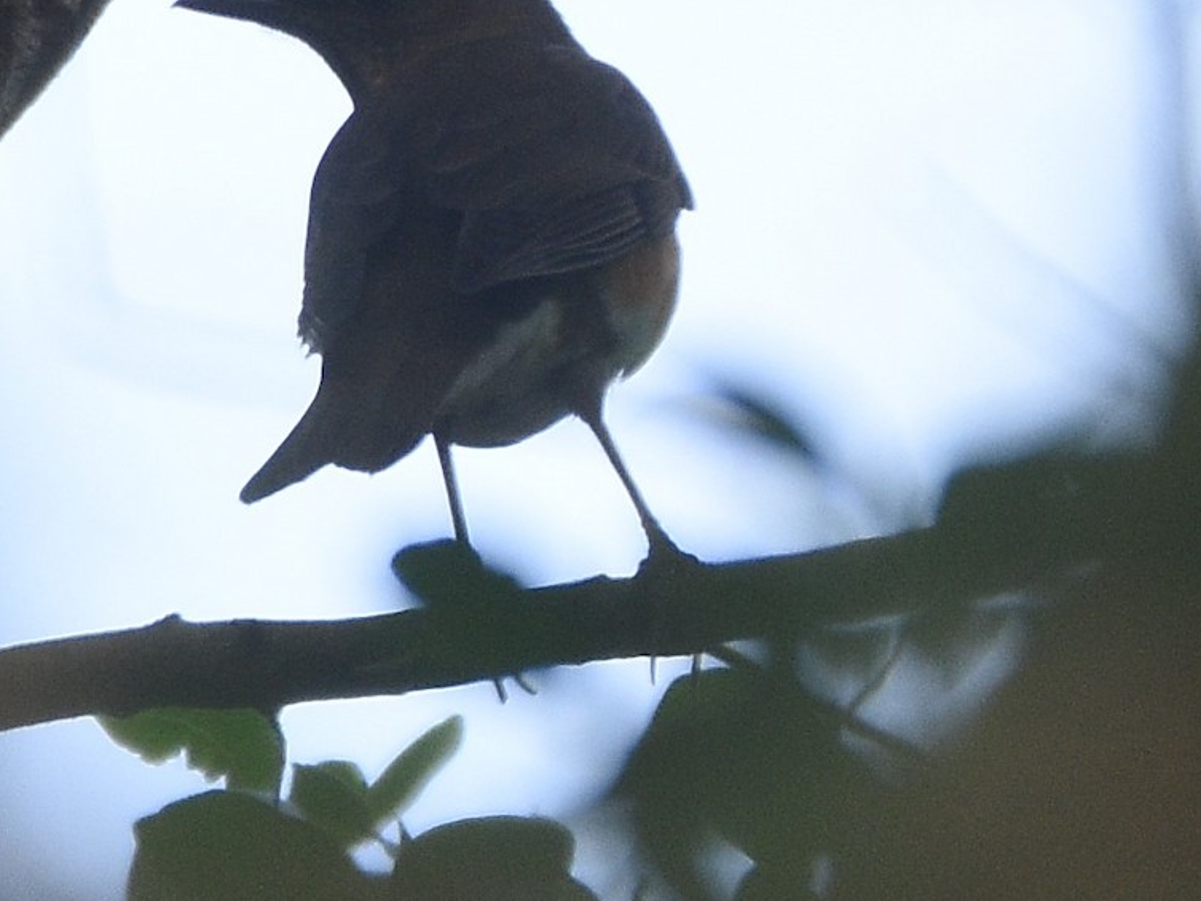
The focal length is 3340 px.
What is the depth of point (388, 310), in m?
1.300
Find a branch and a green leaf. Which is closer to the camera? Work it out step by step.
Branch: pixel (444, 641), depth ≈ 72.3 cm
Green leaf: pixel (206, 743), depth ≈ 88.8 cm
Compare the depths: 72.3 < 88.8
Closer to the camera: branch
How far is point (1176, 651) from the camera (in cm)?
64.3
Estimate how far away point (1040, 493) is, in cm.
66.9
